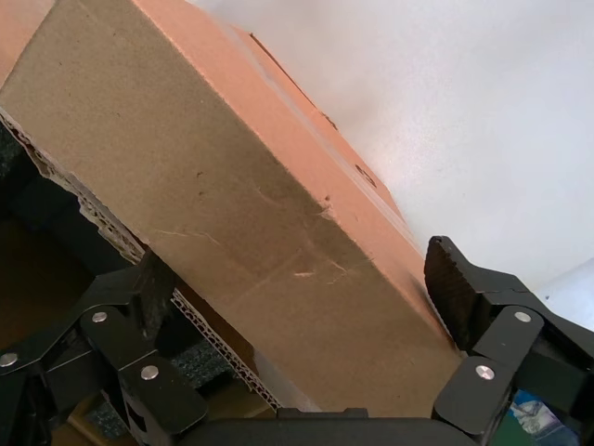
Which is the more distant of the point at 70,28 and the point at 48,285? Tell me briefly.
The point at 48,285 is further away.
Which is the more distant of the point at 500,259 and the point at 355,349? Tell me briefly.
The point at 500,259 is further away.
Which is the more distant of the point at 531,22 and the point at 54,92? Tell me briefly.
The point at 531,22 is further away.
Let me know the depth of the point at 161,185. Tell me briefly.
Somewhere near 12.0 cm.
